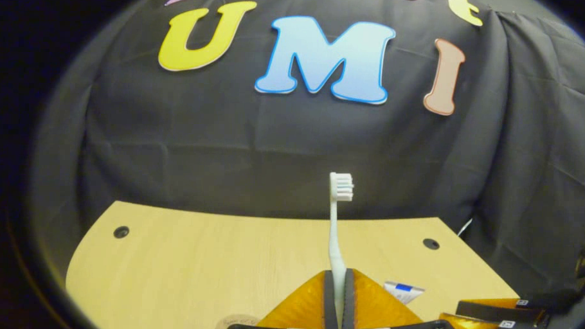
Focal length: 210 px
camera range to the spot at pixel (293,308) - 0.078 metres
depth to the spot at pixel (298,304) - 0.081 metres
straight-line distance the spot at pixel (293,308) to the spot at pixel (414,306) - 0.396 metres
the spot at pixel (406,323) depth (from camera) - 0.051 metres
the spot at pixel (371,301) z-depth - 0.077 metres
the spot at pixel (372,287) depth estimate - 0.092 metres
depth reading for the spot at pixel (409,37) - 0.421 metres
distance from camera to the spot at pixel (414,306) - 0.267 metres
